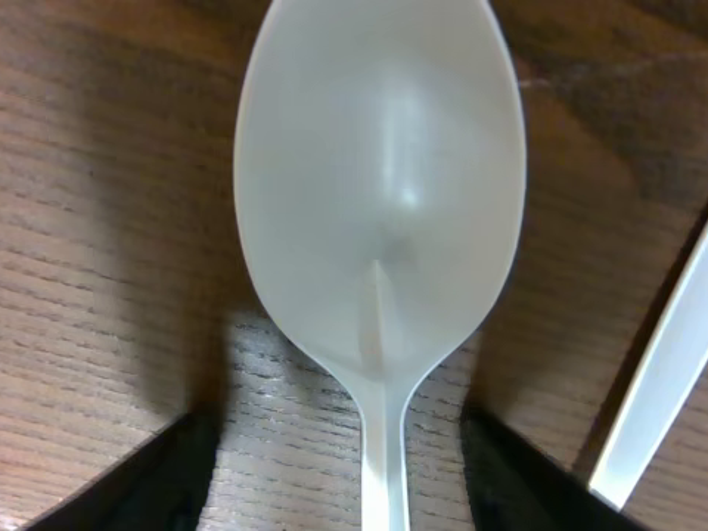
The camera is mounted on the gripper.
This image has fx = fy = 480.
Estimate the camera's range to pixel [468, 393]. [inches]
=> 4 in
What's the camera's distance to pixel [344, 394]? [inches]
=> 4 in
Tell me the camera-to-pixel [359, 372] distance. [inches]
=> 3 in
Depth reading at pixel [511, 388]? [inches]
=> 4 in
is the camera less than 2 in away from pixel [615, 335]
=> nope
